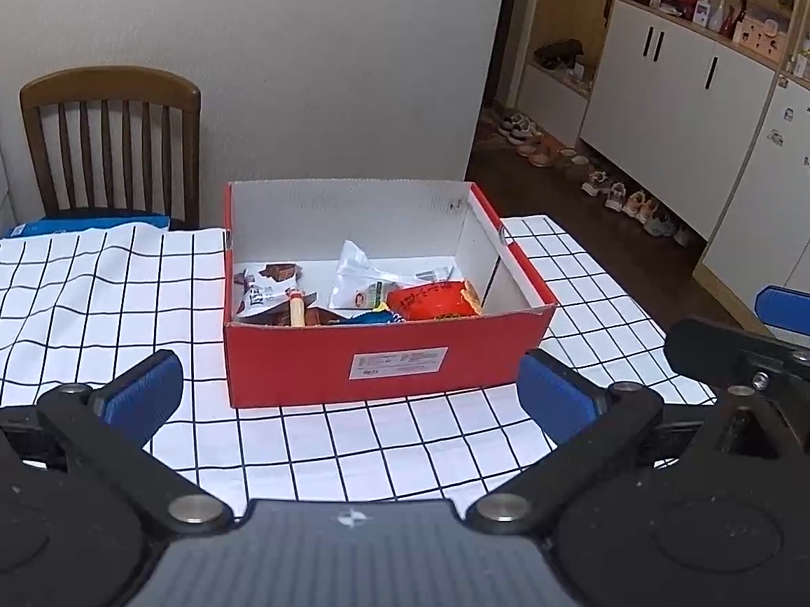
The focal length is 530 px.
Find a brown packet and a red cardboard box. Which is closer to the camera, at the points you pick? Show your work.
Brown packet: at (273, 291), depth ≈ 49.9 cm
Red cardboard box: at (392, 358), depth ≈ 41.7 cm
Depths: 41.7 < 49.9
Answer: red cardboard box
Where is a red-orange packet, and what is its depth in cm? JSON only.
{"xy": [433, 301], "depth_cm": 49.0}
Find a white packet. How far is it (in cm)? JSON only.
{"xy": [366, 281], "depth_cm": 53.8}
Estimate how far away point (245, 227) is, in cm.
56.4
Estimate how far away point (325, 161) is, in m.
1.385
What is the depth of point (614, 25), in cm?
222.9
